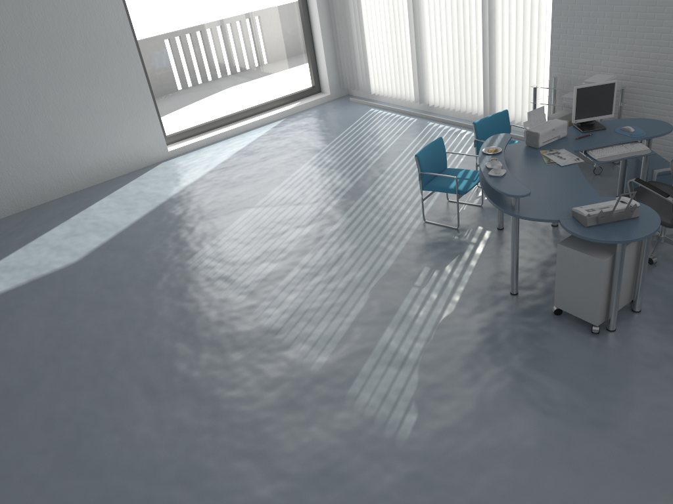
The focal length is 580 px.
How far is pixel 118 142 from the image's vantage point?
8078mm

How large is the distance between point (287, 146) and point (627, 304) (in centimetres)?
526

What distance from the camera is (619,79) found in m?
5.99

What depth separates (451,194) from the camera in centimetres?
624

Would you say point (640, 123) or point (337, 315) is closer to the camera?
point (337, 315)

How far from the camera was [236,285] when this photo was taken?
5289 mm

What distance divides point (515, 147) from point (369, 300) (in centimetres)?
190

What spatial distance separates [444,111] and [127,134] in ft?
14.8

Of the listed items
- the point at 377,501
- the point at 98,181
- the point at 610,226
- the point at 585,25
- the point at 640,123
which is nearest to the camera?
the point at 377,501

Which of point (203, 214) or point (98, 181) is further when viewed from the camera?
point (98, 181)

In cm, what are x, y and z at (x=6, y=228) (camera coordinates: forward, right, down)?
(719, -407, -29)

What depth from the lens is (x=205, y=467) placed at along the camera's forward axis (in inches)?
140

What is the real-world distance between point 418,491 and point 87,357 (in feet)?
9.51

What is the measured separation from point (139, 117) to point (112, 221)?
6.39ft

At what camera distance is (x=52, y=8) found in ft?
23.2

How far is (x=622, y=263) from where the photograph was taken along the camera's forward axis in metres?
3.78

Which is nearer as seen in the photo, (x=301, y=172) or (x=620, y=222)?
(x=620, y=222)

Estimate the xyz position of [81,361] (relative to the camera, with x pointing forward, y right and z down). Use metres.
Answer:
(4.65, -2.04, 0.87)

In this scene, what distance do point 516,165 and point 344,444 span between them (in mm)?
2701

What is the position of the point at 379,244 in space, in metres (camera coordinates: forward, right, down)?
(5.55, 0.41, -0.07)

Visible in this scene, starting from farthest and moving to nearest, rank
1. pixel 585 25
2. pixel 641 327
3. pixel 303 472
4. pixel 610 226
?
1. pixel 585 25
2. pixel 641 327
3. pixel 610 226
4. pixel 303 472

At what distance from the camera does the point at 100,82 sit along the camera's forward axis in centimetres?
767

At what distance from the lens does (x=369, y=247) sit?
554cm
